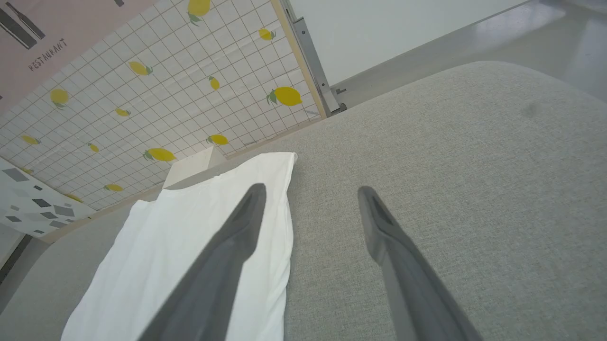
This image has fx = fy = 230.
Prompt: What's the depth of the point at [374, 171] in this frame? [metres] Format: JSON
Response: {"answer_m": 0.264}

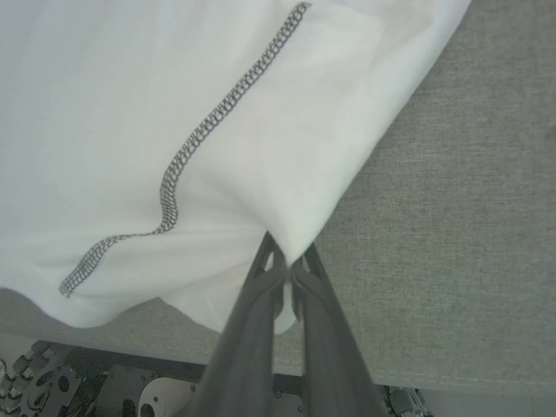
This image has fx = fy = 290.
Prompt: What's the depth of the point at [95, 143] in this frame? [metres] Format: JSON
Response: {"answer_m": 0.158}

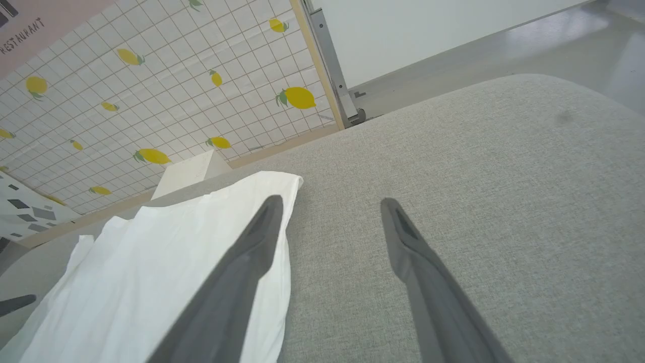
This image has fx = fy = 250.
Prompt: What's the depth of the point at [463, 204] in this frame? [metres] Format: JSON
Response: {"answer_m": 0.205}

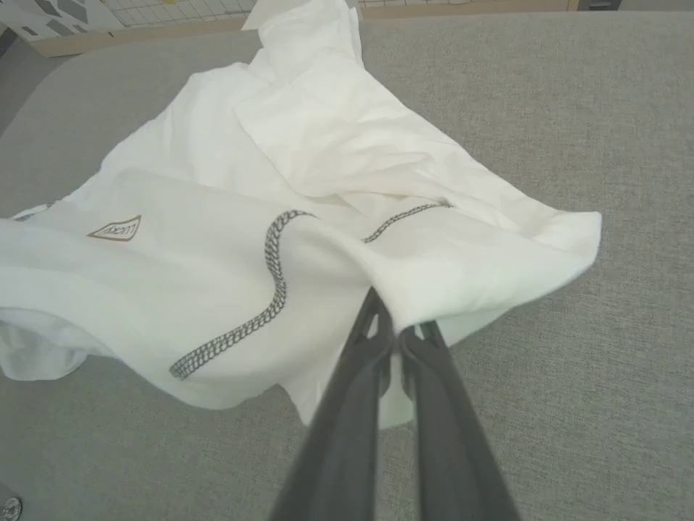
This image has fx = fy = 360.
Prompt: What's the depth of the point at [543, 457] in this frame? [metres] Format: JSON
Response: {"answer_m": 0.171}

